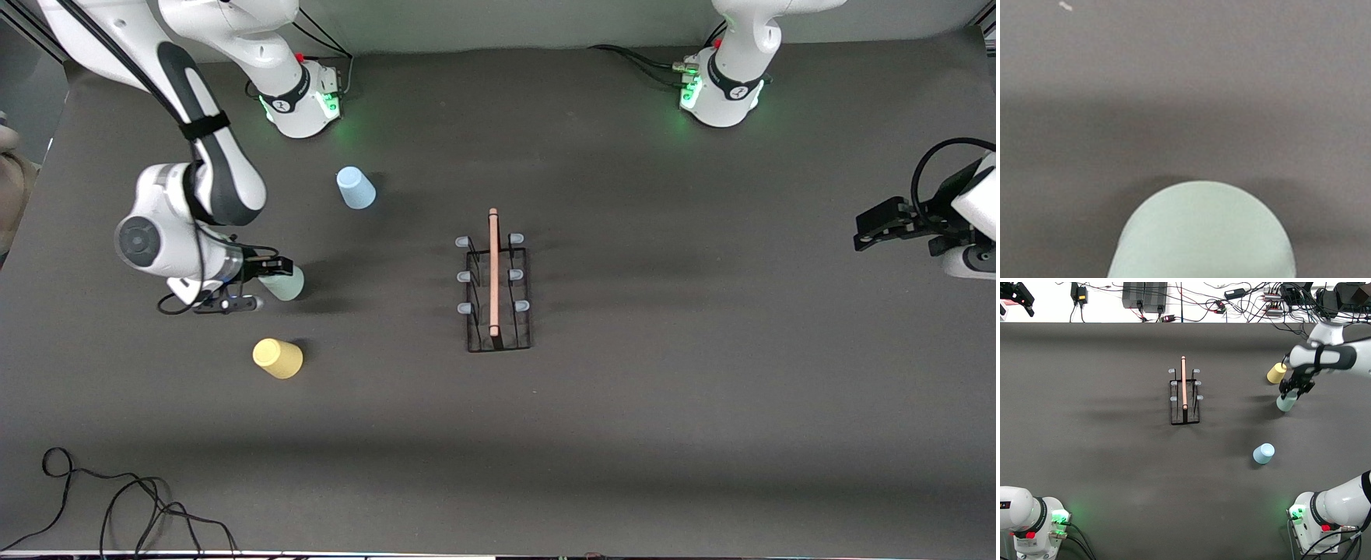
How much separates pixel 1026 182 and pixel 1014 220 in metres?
0.020

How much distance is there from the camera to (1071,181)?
23.2 cm

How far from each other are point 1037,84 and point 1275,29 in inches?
3.80

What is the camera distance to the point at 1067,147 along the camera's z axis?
0.228 m

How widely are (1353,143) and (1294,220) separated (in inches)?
1.62

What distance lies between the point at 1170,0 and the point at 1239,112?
0.163 ft

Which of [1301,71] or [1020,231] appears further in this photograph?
[1020,231]

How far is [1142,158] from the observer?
0.742ft

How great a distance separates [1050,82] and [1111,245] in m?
0.075

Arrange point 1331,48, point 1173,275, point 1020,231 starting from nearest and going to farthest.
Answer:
1. point 1173,275
2. point 1331,48
3. point 1020,231

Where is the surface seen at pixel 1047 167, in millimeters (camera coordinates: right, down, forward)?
(-59, 13, 232)

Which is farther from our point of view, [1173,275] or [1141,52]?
[1141,52]

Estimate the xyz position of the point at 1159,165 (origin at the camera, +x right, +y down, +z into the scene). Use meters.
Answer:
(-0.011, 0.012, 0.226)

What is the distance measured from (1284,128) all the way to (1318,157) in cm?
1.9

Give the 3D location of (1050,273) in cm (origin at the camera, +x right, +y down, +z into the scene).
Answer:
(-6.3, 6.3, 24.6)

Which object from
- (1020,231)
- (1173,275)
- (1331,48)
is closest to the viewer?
(1173,275)

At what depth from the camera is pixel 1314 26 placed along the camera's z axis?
205 mm

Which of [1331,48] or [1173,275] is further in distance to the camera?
[1331,48]

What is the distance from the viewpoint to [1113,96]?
22.0cm

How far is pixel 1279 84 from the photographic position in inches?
8.35

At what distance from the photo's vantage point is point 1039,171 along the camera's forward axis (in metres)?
0.233

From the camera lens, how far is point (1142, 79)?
0.217m

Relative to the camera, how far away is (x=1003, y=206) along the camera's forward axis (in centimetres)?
23.9
